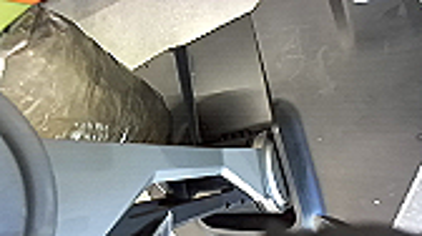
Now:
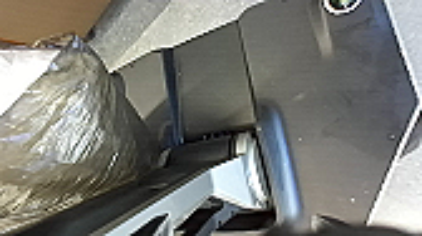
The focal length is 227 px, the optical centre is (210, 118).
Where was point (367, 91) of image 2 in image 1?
[394, 87]
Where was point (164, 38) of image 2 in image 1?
[177, 33]
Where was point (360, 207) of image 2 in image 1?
[386, 209]
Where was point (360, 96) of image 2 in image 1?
[386, 92]
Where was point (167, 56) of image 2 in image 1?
[179, 55]
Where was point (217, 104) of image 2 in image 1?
[232, 102]
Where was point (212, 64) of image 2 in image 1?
[225, 61]
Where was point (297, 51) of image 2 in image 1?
[315, 45]
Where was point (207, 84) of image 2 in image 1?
[221, 82]
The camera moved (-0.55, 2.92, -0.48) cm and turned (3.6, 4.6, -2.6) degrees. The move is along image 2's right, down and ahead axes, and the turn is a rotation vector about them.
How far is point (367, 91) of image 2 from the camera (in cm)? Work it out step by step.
Match in image 1: (394, 87)
Lens distortion: small
Corrected for the turn = (394, 87) rotated by (-3.6, -4.6, 2.6) degrees = (366, 110)
Disparity in y = 110 - 91 = 19 px
Pixels from centre = 110 - 118 = -8 px
Depth = (focal length * move down - pixels from centre * move ahead) / disparity = (227 * 2.92 - (-8) * (-0.48)) / 19 = (662.84 - 3.84) / 19 = 659 / 19 = 34.7 cm
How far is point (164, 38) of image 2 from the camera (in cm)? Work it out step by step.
Match in image 1: (177, 33)
Lens distortion: small
Corrected for the turn = (177, 33) rotated by (-3.6, -4.6, 2.6) degrees = (163, 46)
Disparity in y = 46 - 38 = 8 px, too small to triangulate
Depth by eye ≈ 82.7 cm
